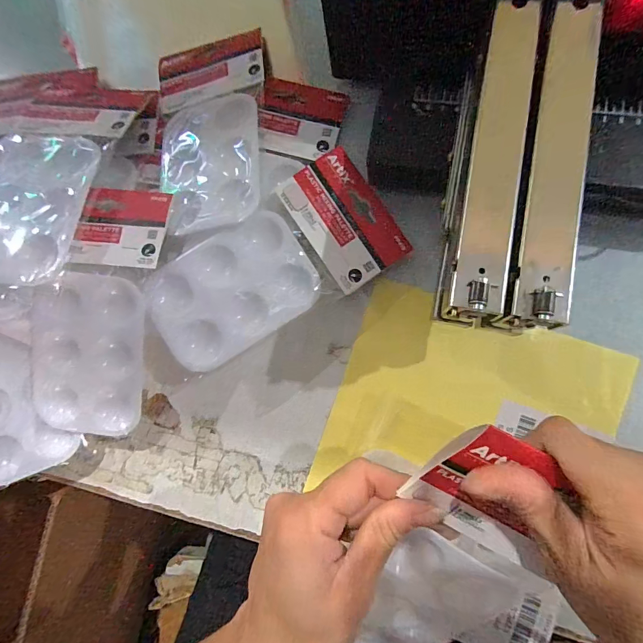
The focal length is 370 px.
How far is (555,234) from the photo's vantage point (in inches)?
6.99

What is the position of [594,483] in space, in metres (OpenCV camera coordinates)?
(0.102, 0.060, 0.137)

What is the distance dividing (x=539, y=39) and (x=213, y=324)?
0.868 feet

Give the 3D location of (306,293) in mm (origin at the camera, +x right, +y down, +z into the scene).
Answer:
(-11, -21, 280)

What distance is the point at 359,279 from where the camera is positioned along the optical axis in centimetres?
28.2

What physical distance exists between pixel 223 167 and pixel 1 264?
6.92 inches

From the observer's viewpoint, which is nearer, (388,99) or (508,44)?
(508,44)

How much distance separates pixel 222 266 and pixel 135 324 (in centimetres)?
7.8

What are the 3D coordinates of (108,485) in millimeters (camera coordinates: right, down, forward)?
(-183, 141, 315)

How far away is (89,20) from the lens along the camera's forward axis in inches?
14.19

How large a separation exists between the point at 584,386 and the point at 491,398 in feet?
0.22

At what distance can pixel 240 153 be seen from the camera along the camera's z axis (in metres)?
0.28

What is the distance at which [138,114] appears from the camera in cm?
30.5

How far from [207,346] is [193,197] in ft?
0.38

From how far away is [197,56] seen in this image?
1.074ft

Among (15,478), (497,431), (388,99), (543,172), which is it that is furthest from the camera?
(15,478)

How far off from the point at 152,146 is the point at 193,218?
9.8cm

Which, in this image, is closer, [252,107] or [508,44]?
[508,44]

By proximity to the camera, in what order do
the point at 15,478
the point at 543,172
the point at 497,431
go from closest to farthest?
the point at 497,431, the point at 543,172, the point at 15,478

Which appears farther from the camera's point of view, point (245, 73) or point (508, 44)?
point (245, 73)

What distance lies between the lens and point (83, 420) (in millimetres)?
287

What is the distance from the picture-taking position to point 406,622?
217mm

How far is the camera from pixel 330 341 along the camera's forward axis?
302mm
